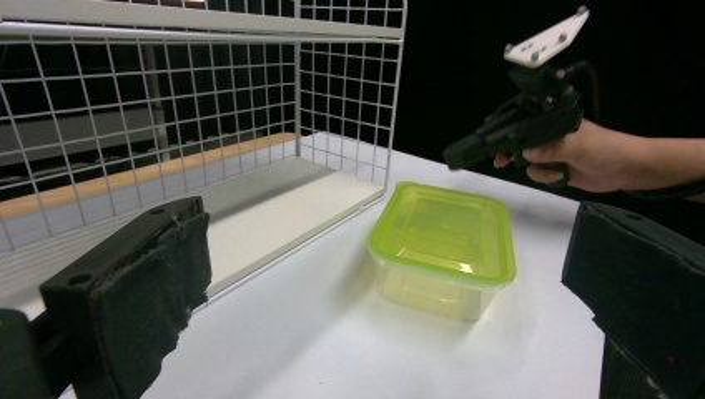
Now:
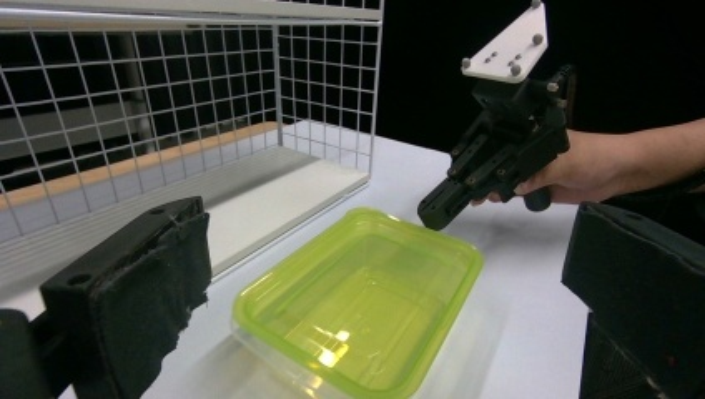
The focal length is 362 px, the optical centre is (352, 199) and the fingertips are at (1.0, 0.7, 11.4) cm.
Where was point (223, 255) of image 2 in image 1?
[235, 267]
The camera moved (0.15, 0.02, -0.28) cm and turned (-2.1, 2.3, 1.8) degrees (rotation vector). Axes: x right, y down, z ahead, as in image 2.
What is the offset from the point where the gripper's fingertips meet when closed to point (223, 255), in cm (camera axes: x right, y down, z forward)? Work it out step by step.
In image 1: (235, 267)
Lens distortion: small
Corrected for the turn = (235, 267) rotated by (2.1, -2.3, -1.8) degrees = (222, 258)
Shift in y = 258 − 255 = 3 px, too small to triangulate
Depth by eye ≈ 29.6 cm
Right of the camera = (x − centre x) × depth ÷ focal length = (223 − 352) × 29.6 ÷ 362 = -10.5 cm
Down from the camera = (y − centre y) × depth ÷ focal length = (255 − 199) × 29.6 ÷ 362 = 4.6 cm
From the fingertips = (right, down, depth) − fingertips = (-10.5, 4.6, 29.6) − (1.0, 0.7, 11.4) = (-11.5, 3.9, 18.2) cm
Between the fingers? no
